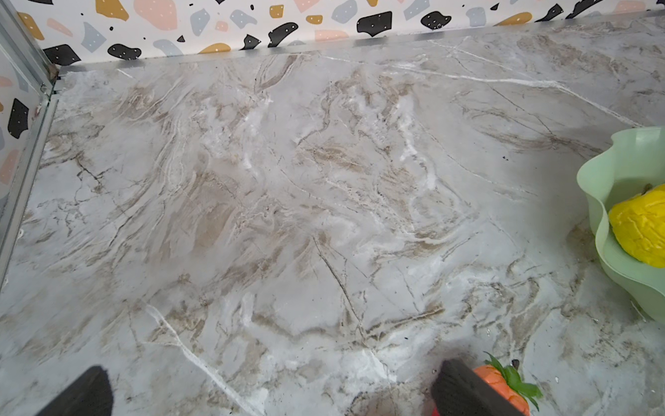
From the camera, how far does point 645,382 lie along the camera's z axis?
1.125ft

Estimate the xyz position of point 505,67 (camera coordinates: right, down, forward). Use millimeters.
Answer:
(239, -189, 522)

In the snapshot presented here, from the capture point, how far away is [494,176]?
427 mm

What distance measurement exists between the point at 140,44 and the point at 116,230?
0.297 metres

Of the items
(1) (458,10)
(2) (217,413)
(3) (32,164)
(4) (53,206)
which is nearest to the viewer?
(2) (217,413)

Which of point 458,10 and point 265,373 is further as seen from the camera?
point 458,10

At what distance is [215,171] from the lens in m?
0.383

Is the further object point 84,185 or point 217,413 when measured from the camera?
point 84,185

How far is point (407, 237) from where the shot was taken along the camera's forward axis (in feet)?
1.234

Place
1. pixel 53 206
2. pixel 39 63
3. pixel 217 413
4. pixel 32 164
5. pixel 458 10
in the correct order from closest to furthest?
1. pixel 217 413
2. pixel 53 206
3. pixel 32 164
4. pixel 39 63
5. pixel 458 10

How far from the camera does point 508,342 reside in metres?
0.341

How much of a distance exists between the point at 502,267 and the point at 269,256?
0.234 meters

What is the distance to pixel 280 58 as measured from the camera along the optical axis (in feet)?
1.600

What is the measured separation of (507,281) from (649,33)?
1.597ft

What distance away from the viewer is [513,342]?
34.2 centimetres

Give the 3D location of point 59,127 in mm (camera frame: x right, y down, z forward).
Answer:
(-363, -100, 384)

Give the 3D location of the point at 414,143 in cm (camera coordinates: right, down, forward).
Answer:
(9.6, -7.5, 43.8)

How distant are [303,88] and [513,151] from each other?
0.895 ft

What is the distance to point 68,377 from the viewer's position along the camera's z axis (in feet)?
0.876

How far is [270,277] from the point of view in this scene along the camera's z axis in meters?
0.335

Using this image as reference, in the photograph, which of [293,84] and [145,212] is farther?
[293,84]

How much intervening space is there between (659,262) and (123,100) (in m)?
0.618

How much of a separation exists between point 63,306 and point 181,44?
0.383 m
